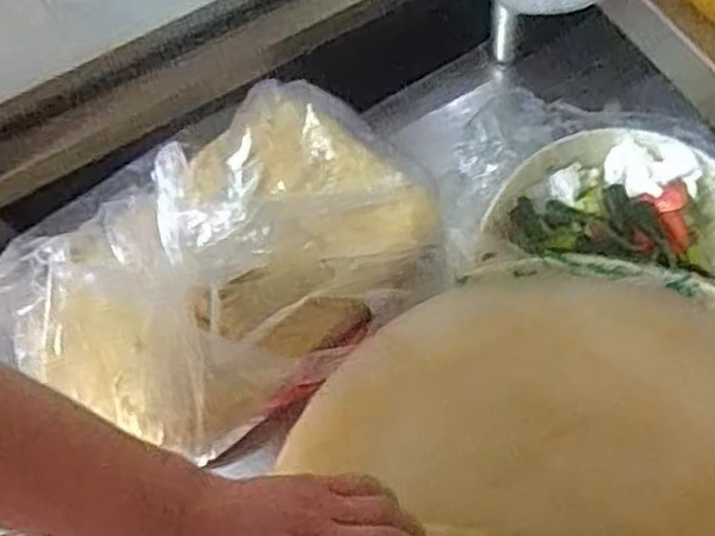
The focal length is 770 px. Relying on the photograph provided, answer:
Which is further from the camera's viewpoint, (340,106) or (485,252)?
(340,106)

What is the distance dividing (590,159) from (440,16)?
212 mm

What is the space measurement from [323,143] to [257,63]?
0.367 ft

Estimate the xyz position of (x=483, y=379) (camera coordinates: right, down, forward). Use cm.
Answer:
(10.1, 8.9, 60.4)

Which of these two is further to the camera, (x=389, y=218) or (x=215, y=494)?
(x=389, y=218)

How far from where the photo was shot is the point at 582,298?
612 mm

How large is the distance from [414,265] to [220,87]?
0.248 m

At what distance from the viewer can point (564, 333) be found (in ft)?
1.987

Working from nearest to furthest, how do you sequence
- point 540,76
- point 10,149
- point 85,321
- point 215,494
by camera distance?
point 215,494
point 85,321
point 10,149
point 540,76

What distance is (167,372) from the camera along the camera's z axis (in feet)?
2.044

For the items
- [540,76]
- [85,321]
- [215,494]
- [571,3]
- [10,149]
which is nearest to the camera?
[215,494]

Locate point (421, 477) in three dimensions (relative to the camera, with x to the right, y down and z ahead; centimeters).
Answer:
(5.0, 16.0, 58.1)

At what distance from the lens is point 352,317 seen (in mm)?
637

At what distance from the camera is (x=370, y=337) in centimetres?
62.4

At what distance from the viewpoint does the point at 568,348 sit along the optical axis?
60.1 centimetres

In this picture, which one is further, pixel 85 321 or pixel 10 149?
pixel 10 149

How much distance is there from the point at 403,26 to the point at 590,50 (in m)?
0.191

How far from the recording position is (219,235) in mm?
626

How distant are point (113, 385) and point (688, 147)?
20.06 inches

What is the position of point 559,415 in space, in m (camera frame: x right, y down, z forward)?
(0.157, 0.115, 0.584)

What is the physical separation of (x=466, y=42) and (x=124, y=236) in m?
0.394

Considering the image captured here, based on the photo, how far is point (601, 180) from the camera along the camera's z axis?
69.6 cm

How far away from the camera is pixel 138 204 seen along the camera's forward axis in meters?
0.646
